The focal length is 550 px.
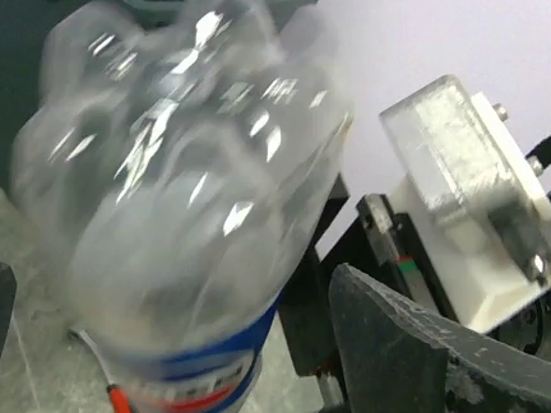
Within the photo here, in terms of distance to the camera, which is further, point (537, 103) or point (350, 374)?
point (537, 103)

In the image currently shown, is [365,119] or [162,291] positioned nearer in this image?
[162,291]

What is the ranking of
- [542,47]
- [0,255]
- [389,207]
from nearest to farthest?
[389,207]
[0,255]
[542,47]

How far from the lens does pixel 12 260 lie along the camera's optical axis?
59.4 cm

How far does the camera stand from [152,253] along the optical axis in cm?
10.6

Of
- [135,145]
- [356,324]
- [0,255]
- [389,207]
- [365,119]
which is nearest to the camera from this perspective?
[135,145]

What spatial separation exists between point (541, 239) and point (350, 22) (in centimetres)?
64.6

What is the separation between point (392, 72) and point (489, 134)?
616 millimetres

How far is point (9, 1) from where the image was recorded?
1.628 ft

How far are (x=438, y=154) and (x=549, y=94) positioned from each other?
0.588m

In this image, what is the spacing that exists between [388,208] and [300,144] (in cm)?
10.9

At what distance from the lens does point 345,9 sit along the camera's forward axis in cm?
74.3

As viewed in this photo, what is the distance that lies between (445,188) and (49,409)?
490mm

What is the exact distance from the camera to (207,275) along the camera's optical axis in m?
0.112

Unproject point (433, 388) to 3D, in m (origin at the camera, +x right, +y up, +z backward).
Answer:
(0.024, -0.029, -0.091)

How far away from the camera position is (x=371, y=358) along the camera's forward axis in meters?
0.120

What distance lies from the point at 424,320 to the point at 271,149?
0.143ft

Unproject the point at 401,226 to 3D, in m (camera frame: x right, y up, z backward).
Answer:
(0.045, -0.007, -0.210)

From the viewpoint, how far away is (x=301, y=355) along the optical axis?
0.851 ft

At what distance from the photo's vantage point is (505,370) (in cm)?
8.4

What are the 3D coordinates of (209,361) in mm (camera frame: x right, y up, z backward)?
(-17, -40, -140)

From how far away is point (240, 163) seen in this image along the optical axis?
0.108 metres

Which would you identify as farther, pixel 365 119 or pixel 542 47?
pixel 365 119
